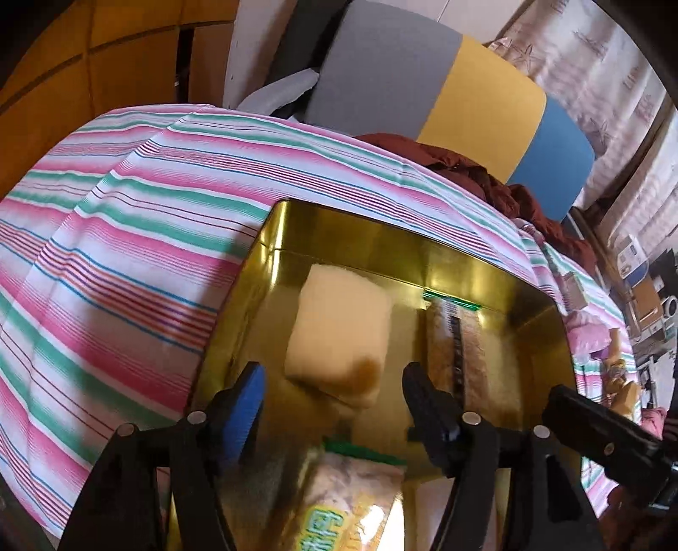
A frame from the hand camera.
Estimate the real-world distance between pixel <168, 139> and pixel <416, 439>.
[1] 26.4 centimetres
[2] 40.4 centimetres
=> 2
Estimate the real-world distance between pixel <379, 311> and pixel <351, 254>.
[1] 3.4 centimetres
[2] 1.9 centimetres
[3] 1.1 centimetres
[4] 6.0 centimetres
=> 4
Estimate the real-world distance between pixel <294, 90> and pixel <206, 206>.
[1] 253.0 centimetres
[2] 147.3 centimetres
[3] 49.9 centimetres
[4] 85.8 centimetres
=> 3
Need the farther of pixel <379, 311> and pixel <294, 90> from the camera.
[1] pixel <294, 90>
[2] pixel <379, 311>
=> 1
